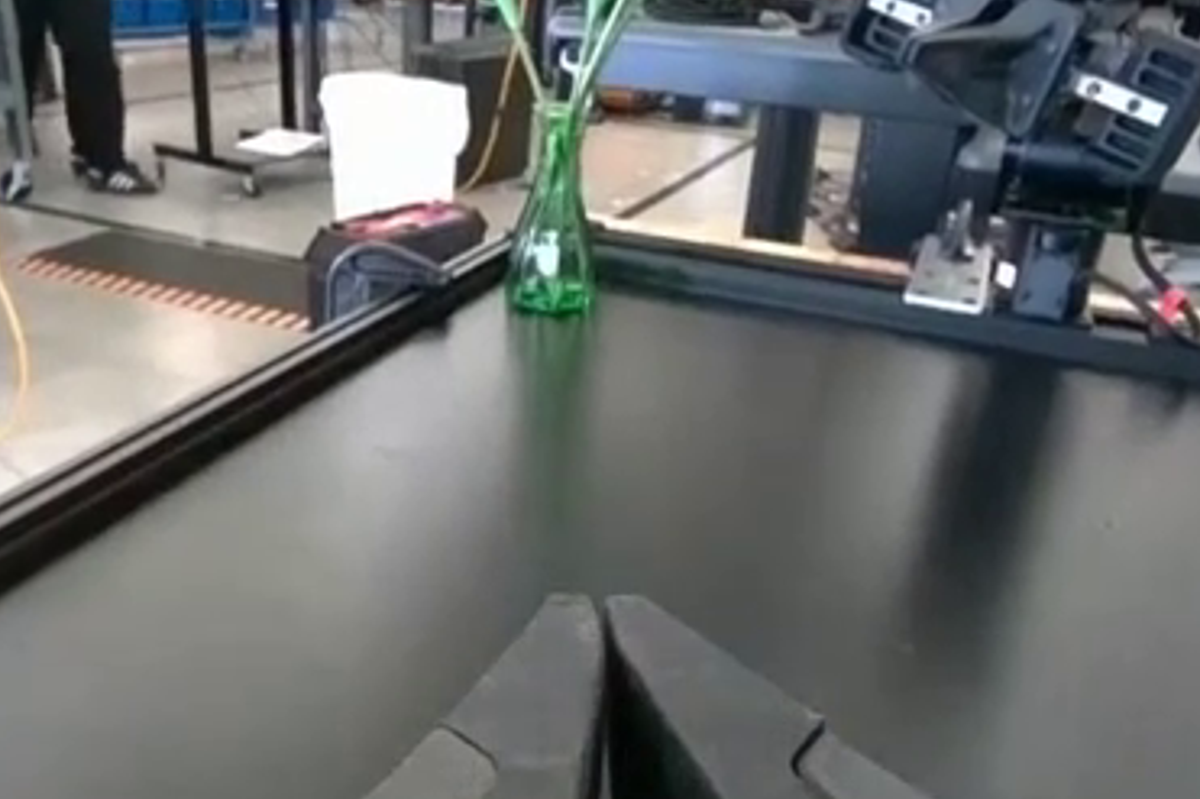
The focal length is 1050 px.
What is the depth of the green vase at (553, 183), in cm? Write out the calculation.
Physical size ≈ 13.2 cm
Edges: (553, 108), (553, 315)
Size in the image = 315 - 108 = 207 px
Distance = focal length × physical size / size in the image = 1050 × 13.2 / 207 = 67.0 cm
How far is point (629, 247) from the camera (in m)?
0.792
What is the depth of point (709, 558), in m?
0.436
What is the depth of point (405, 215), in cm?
261.1
